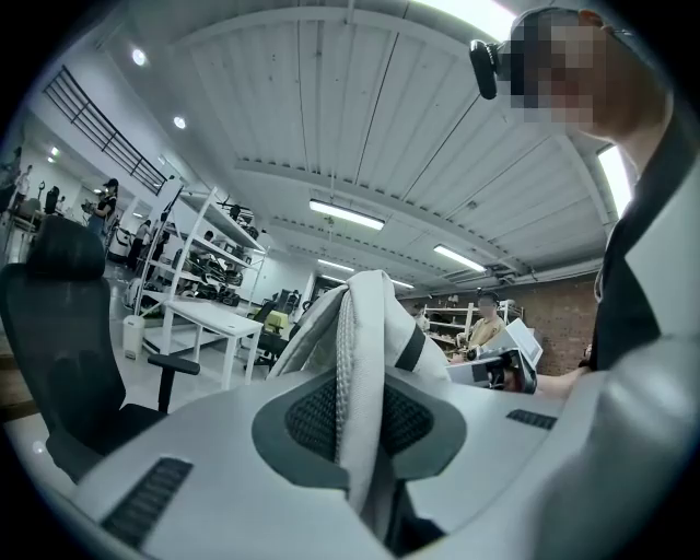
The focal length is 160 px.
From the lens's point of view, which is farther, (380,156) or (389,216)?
(389,216)

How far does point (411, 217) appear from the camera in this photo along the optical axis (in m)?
2.351

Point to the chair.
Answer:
[61,351]

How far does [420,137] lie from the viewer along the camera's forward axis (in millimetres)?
1296

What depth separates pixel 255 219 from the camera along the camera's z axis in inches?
135.59

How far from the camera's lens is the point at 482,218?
207.6 centimetres

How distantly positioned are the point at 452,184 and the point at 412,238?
5.450ft

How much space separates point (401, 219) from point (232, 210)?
24.267ft

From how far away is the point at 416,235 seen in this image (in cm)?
320.6

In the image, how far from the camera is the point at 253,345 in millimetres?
1612

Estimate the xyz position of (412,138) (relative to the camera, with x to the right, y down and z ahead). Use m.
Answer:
(0.627, -1.482, 1.340)

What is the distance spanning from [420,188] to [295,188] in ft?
6.880

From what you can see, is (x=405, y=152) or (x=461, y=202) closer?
(x=405, y=152)

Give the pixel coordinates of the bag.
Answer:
(353, 360)

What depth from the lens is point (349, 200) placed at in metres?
2.668

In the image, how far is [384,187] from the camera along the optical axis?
86.29 inches

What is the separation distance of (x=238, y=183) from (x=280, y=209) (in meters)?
1.126

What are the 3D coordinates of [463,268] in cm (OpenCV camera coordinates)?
(299.1, -32.8, 396.5)

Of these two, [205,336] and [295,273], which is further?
[295,273]
